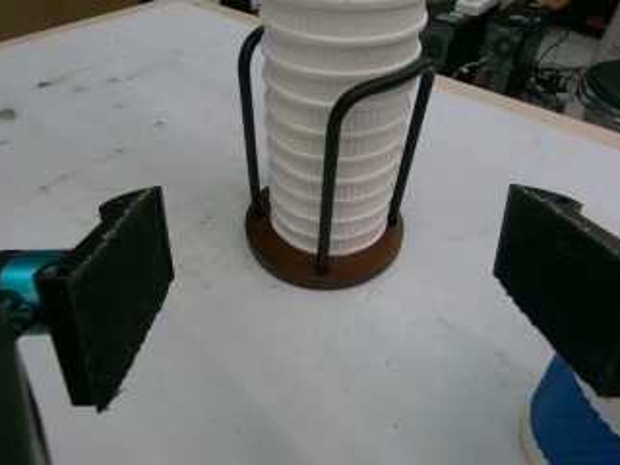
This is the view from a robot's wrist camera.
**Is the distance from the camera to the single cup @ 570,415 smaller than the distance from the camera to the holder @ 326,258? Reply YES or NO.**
YES

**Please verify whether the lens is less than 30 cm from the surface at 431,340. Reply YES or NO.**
YES

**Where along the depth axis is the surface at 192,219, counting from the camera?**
30.0 cm

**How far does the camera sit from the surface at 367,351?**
22.9 cm

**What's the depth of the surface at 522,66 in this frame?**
165.7 cm

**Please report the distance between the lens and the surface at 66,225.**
29.3 cm

